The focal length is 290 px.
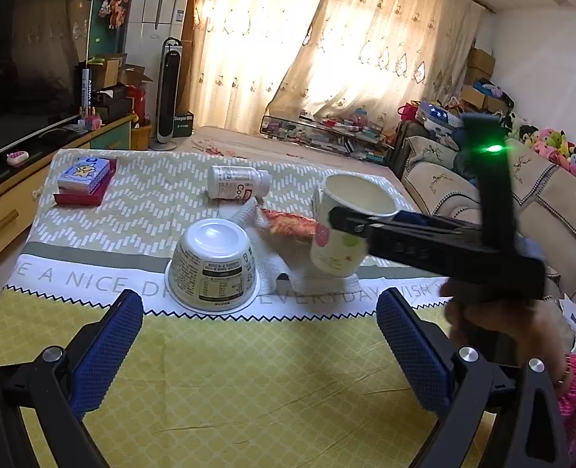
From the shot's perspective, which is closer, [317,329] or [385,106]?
[317,329]

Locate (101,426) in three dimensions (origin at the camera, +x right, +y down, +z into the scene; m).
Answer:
(-0.119, 0.134, 0.131)

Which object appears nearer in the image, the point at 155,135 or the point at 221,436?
the point at 221,436

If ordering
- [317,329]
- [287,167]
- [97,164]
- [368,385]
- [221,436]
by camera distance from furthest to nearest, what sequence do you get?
1. [287,167]
2. [97,164]
3. [317,329]
4. [368,385]
5. [221,436]

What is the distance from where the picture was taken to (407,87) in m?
2.525

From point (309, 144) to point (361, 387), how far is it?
2.525 metres

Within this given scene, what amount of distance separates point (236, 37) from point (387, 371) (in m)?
2.901

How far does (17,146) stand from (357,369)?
5.727 ft

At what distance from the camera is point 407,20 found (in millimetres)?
2101

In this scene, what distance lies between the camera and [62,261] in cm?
22.8

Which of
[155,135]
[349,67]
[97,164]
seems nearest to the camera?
[97,164]

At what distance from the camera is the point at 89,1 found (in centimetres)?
103.4

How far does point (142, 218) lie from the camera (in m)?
0.320

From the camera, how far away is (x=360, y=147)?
2.581 m

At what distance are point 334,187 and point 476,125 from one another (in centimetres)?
14.9

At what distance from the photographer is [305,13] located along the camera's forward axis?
215.1 cm

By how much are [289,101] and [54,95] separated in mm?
2144

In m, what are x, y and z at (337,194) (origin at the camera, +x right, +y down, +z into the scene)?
(0.047, -0.037, 0.268)

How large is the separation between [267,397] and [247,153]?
6.664ft

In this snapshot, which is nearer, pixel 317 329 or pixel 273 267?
pixel 317 329

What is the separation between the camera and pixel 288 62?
244.7 cm

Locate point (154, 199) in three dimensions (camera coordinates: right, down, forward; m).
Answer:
(-0.177, -0.044, 0.353)

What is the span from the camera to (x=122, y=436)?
0.132m
